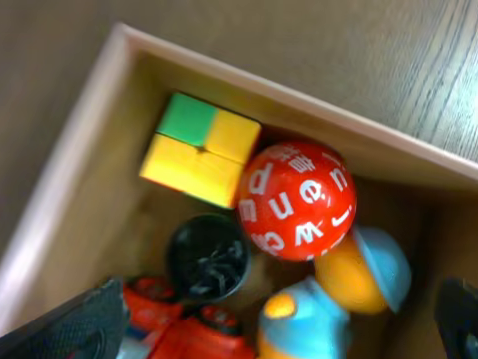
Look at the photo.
Counting only the direction the gripper points, the container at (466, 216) is ahead of the jaw tips by 7.7 cm.
Relative to the jaws and in their own frame, the multicoloured puzzle cube is 4.3 cm to the left, 1.4 cm up and 9.7 cm forward.
To be level with the red ball, the gripper must still advance 6.8 cm.
